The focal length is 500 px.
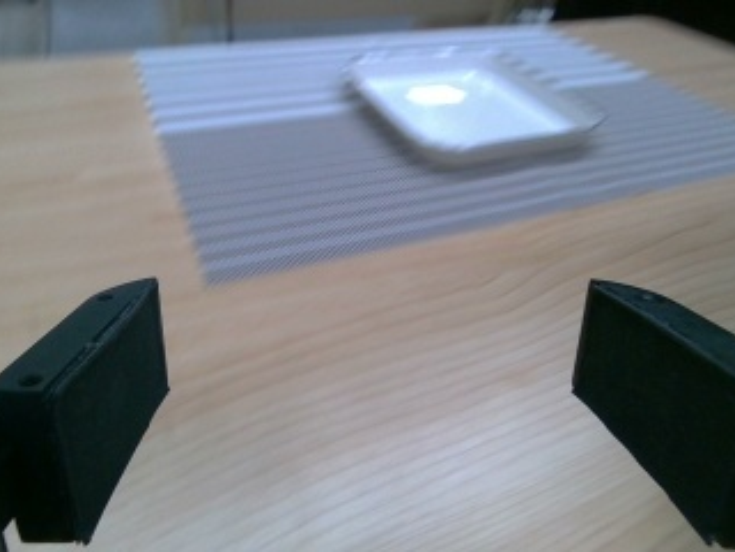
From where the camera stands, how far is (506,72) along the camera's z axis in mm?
428

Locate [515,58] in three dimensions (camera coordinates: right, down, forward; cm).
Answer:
(14.1, -20.9, 49.1)

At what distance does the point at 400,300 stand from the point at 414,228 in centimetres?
5.6

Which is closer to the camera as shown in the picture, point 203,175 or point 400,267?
point 400,267

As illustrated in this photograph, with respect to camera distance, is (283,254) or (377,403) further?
(283,254)

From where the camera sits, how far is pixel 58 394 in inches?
2.26

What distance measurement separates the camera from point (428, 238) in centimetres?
26.7

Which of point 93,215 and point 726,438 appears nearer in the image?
point 726,438

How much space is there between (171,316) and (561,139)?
0.890ft

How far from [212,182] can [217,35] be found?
150.1cm

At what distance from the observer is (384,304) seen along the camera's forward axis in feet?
0.745

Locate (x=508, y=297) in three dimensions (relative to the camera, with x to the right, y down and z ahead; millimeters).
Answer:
(66, 10, 241)

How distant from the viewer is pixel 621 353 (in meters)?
0.083

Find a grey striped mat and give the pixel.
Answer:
[299,182]

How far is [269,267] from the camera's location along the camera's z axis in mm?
234

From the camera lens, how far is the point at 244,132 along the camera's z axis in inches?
12.87

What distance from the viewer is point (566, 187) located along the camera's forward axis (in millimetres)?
323

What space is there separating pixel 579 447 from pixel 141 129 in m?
0.303

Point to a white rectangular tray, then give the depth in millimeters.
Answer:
(472, 104), 395 millimeters
